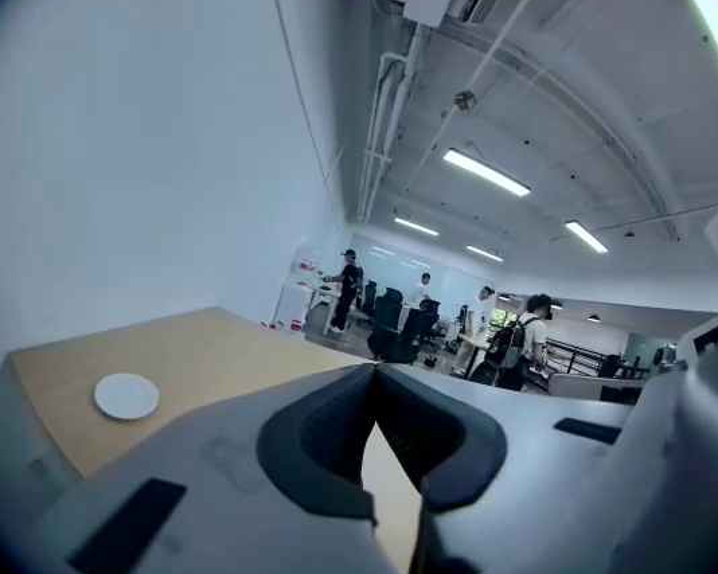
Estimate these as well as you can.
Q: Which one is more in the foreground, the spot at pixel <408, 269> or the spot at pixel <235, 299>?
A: the spot at pixel <235, 299>
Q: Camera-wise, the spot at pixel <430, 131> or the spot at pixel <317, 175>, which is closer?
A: the spot at pixel <317, 175>
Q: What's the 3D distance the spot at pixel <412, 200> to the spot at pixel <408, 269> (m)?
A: 1.62m
